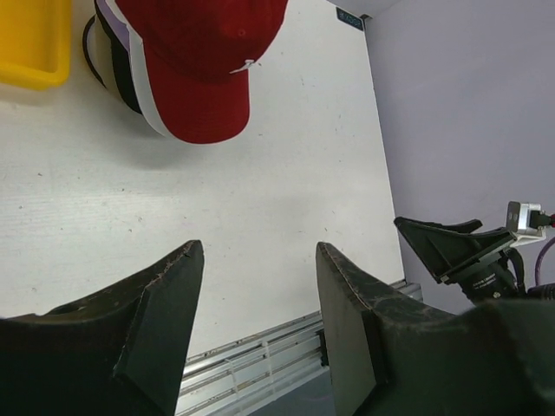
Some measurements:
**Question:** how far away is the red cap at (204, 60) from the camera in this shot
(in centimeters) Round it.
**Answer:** ~35 cm

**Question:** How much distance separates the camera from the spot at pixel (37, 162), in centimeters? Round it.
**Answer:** ~40 cm

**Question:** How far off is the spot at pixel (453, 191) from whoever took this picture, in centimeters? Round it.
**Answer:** ~81 cm

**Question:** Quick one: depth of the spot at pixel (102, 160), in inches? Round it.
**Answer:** ~17 in

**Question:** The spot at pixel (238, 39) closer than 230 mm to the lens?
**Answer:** No

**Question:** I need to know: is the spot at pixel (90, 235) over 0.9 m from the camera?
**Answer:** No

